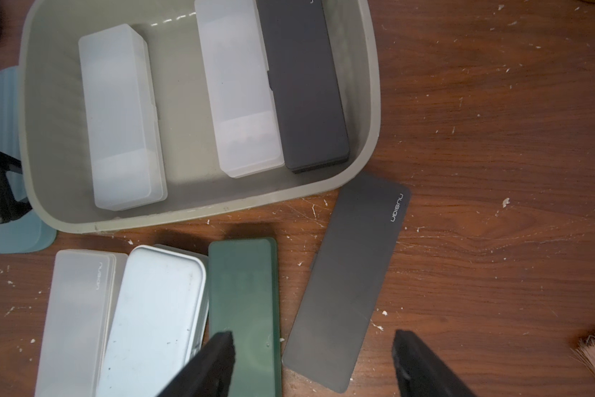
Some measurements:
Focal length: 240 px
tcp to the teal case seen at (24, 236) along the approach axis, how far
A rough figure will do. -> 183 mm.
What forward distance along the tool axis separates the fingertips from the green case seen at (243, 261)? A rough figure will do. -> 138 mm.
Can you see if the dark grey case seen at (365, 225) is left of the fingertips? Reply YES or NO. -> NO.
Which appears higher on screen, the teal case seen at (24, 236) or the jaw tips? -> The teal case seen at (24, 236).
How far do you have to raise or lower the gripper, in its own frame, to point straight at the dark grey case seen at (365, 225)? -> Down 33 mm.
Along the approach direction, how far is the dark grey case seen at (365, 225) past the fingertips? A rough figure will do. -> 147 mm.
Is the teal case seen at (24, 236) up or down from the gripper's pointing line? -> Down.
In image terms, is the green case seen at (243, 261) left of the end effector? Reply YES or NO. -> YES.
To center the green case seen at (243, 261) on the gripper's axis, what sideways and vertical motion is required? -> Left 61 mm, down 68 mm.
